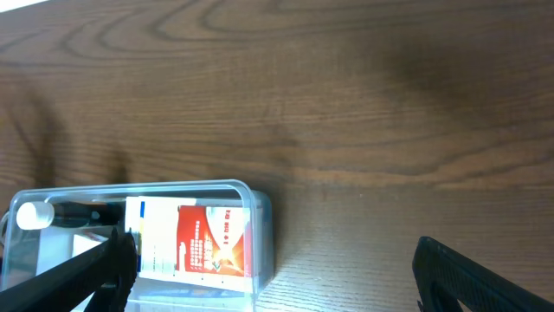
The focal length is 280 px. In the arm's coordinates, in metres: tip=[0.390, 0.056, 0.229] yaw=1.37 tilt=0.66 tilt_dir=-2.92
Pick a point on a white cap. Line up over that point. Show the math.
White cap: pixel (35, 212)
Spot straight below the gripper: (339, 219)
Error right in the image: about -0.310 m
Error up in the image: about 0.005 m
Image right, in the arm's axes = (cos(yaw), sin(yaw)) = (cos(1.37), sin(1.37)) = (0.199, 0.980)
Image up, in the arm's axes = (-sin(yaw), cos(yaw)) = (-0.980, 0.199)
Move = error right * image right + error up * image up = -0.310 * (0.199, 0.980) + 0.005 * (-0.980, 0.199) = (-0.067, -0.303) m
Target = tip + move = (0.390, 0.056) + (-0.067, -0.303) = (0.323, -0.247) m
Length of the move = sqrt((-0.067)^2 + (-0.303)^2) = 0.310 m
Lined up to begin with (within 0.02 m)? 0.310 >= 0.02, so no
